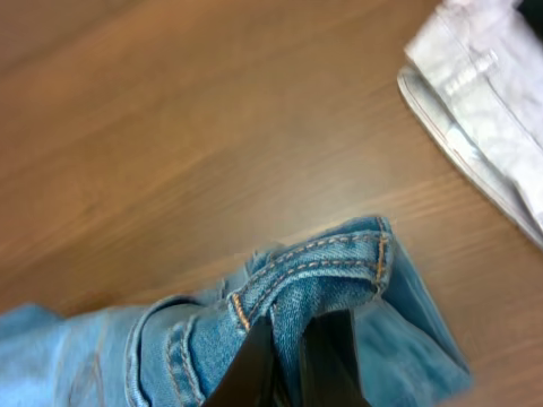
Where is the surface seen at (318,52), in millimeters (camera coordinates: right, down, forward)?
(54, -171, 413)

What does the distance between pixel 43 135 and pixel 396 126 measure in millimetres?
445

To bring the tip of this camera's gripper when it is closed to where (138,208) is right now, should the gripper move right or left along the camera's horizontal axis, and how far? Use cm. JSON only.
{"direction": "left", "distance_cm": 15.7}

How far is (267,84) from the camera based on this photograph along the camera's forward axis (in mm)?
421

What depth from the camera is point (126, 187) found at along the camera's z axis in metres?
0.44

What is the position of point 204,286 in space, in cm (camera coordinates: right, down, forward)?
(-7.1, 8.8, 39.2)

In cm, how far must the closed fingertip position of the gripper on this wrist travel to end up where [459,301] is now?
29.0

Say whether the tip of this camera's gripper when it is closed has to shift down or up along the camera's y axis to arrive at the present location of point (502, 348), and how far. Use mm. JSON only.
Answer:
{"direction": "down", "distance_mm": 92}

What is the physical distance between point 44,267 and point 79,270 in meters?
0.05

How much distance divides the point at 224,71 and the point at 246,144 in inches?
3.90

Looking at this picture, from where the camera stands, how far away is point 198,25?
463mm

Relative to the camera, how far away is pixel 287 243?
0.38 meters

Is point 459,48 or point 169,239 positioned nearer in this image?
point 459,48

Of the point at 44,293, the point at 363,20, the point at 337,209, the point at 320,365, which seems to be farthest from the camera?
the point at 44,293

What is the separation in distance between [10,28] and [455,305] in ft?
2.15

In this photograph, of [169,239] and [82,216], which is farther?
[82,216]

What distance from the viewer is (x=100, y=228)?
43.9 cm

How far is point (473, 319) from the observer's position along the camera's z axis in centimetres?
31.9

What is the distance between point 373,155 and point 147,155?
10.33 inches

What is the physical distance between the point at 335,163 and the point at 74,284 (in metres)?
0.33

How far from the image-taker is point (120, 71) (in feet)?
1.57

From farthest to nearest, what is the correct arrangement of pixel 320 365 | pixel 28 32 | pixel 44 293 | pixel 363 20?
1. pixel 28 32
2. pixel 44 293
3. pixel 363 20
4. pixel 320 365

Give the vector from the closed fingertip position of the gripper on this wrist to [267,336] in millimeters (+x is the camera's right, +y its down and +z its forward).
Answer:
(-4, -6, -16)

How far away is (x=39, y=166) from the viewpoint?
18.97 inches

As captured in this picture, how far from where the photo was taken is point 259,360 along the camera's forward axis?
0.225 feet

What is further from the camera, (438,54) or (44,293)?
(44,293)

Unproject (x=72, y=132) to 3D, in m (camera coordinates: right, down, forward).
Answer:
(-0.255, -0.091, 0.479)
